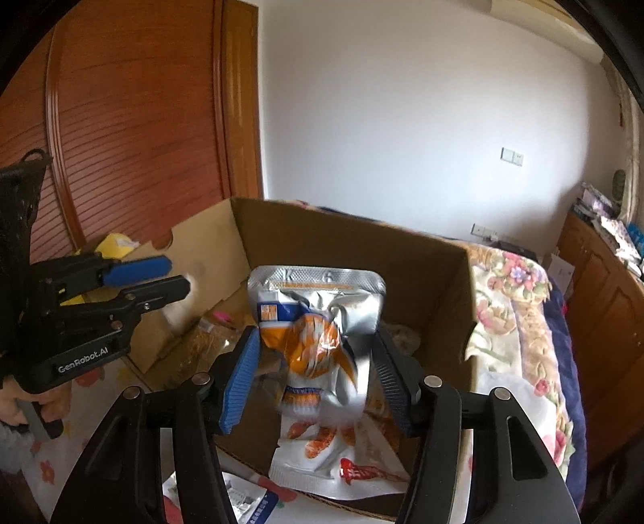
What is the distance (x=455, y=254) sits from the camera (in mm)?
215

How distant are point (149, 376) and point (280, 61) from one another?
2120 millimetres

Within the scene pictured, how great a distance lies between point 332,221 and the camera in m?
0.265

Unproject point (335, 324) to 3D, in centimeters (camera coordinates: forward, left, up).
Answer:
(10.9, -0.9, -2.6)

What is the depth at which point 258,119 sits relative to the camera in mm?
1730

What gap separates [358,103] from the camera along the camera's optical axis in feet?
4.708

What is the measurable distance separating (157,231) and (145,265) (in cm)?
75.4

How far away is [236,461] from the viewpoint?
0.156 meters

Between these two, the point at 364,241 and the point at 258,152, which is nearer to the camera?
the point at 364,241

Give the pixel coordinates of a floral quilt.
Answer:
(515, 322)

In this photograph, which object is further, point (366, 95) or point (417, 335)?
point (366, 95)

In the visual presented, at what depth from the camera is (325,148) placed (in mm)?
1738

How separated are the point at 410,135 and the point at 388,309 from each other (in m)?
1.565

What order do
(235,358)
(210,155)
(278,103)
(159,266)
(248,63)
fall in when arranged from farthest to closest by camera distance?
1. (278,103)
2. (248,63)
3. (210,155)
4. (159,266)
5. (235,358)

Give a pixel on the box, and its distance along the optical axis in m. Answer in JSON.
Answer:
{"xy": [354, 229], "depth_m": 0.257}

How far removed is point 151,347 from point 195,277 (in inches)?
4.03

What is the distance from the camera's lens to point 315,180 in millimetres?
1931

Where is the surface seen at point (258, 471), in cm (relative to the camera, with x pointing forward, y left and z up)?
(15.0, 4.8, -17.0)

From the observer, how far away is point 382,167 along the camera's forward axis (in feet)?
5.342
